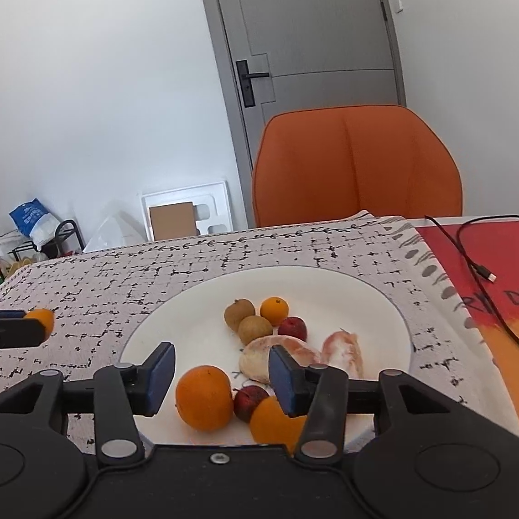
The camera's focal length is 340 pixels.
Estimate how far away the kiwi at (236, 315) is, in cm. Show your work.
Real span ≈ 2.7 cm
Edges: (227, 324), (250, 302)
Apparent span = √((250 − 227)² + (324 − 302)²) = 32 px
Depth = focal length × real span ÷ apparent span = 340 × 2.7 ÷ 32 = 28.7 cm
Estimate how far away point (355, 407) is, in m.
0.084
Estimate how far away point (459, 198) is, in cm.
59.3
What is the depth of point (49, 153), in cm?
174.2
